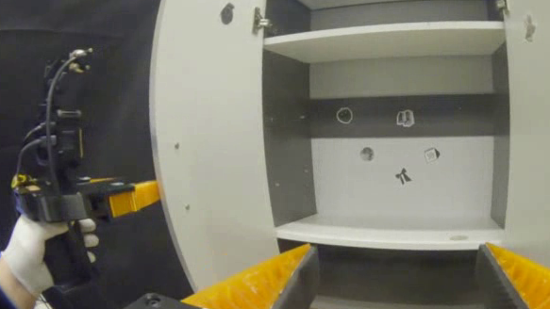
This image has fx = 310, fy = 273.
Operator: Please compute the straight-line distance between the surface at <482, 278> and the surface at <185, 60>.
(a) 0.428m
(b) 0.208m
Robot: a
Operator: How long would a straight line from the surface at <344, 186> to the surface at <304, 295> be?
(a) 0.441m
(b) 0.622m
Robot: b
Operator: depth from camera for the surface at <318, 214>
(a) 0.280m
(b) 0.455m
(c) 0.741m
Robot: c
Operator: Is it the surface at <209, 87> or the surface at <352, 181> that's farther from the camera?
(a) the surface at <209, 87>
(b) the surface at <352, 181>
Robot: b
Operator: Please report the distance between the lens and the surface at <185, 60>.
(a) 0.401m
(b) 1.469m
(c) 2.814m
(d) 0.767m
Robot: a
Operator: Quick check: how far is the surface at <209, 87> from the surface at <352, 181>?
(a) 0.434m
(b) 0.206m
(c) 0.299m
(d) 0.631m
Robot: a
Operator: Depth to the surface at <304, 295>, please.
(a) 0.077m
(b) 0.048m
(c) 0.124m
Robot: c
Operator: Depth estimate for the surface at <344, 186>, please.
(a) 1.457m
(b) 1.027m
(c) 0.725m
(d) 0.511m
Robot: c
